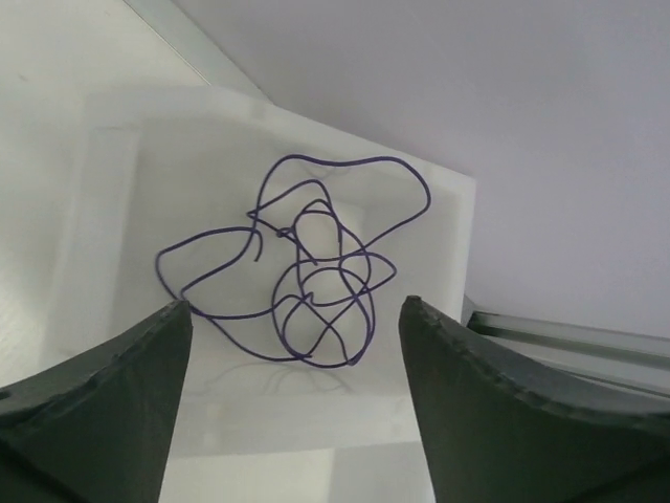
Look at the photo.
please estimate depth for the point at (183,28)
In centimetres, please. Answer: 23.8cm
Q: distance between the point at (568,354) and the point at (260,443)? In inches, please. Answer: 9.6in
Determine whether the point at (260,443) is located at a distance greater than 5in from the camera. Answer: yes
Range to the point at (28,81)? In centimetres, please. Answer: 19.2cm
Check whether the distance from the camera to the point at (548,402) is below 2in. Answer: no
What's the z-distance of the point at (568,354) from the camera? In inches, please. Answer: 12.8in
